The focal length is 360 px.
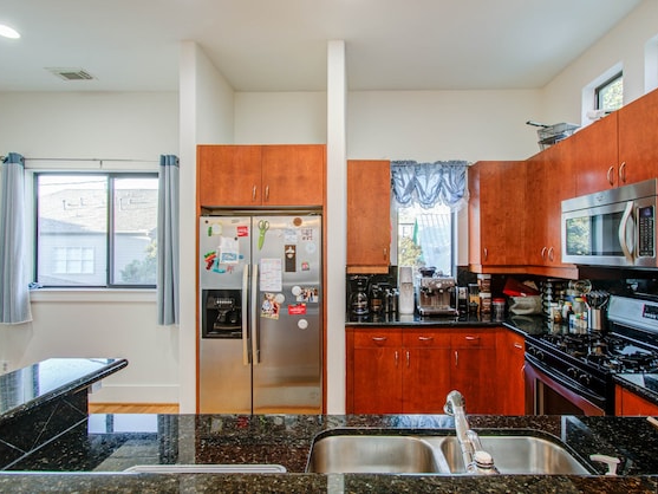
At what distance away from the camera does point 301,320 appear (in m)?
2.70

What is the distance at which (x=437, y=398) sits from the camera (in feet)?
8.96

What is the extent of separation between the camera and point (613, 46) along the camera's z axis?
2469mm

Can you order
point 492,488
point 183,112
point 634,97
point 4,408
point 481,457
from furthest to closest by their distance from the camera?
point 183,112 > point 634,97 > point 4,408 > point 481,457 > point 492,488

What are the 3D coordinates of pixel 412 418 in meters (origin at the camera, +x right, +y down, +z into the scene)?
(0.27, 0.56, 1.16)

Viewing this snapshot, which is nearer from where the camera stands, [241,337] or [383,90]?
[241,337]

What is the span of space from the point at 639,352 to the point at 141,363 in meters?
4.00

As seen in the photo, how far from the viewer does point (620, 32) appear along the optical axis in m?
2.39

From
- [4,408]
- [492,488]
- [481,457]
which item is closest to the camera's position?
[492,488]

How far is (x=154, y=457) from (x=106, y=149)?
11.8ft

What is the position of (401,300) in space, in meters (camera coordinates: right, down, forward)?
(0.64, 0.48, 3.17)

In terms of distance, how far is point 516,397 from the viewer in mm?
2451

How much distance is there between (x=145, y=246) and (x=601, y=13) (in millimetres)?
4211

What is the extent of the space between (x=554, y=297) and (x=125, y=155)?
4.19 meters

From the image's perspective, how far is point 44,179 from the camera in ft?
12.6

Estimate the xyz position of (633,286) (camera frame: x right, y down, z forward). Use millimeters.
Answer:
(1884, 246, 2157)

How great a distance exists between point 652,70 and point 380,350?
2.55m

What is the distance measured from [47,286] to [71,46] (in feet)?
7.57

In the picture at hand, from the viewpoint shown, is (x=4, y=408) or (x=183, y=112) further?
(x=183, y=112)

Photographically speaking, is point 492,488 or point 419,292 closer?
point 492,488

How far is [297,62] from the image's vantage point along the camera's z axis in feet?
10.0

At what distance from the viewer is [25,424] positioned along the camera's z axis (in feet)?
3.33

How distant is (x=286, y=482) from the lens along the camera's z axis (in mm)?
618
